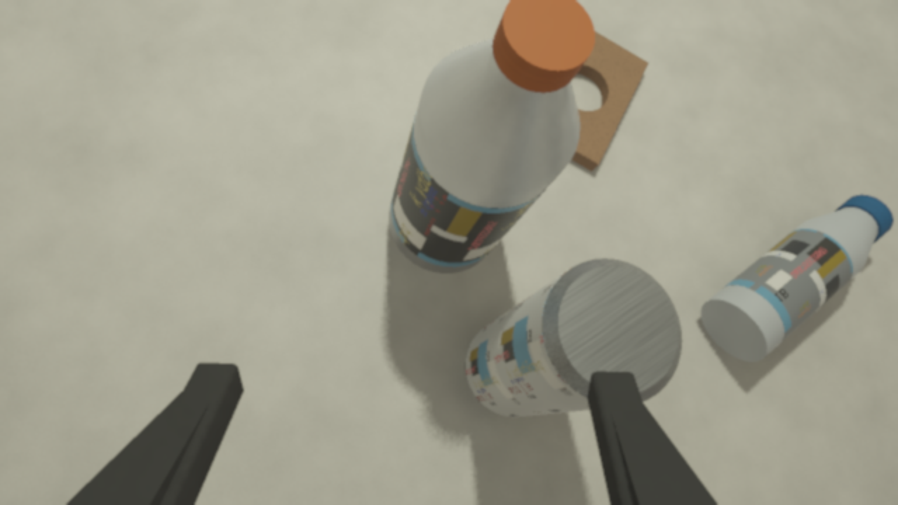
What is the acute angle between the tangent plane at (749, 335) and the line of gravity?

0 degrees.

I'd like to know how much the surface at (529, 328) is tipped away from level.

90 degrees.

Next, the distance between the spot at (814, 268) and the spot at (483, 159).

23.5 centimeters.

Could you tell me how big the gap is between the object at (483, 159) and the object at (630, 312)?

3.4 centimeters.

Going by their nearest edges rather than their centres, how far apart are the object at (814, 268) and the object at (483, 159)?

12.5 centimeters.

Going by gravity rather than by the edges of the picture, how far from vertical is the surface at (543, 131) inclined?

29 degrees.

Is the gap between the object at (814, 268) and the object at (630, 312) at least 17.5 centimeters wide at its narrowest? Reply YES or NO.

NO.

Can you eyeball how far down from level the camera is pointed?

70 degrees.

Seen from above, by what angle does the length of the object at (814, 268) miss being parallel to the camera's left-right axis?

36 degrees.

